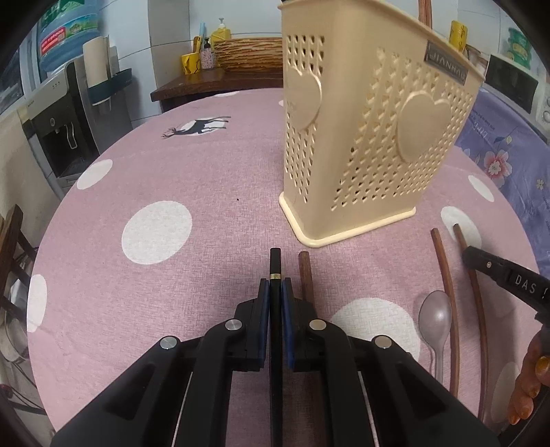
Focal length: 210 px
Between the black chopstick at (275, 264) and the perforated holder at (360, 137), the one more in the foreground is the perforated holder.
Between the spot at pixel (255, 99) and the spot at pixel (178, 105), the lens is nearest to the spot at pixel (255, 99).
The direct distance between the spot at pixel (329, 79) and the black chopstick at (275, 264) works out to 10.9 cm.
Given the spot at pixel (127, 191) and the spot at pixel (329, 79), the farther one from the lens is the spot at pixel (127, 191).
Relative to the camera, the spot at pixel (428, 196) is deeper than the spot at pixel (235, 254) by 5.3 cm.
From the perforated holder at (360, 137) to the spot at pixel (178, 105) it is 75.8 cm.
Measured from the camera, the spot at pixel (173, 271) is 13.8 cm away.
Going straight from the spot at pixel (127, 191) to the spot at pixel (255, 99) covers 31.2 cm.
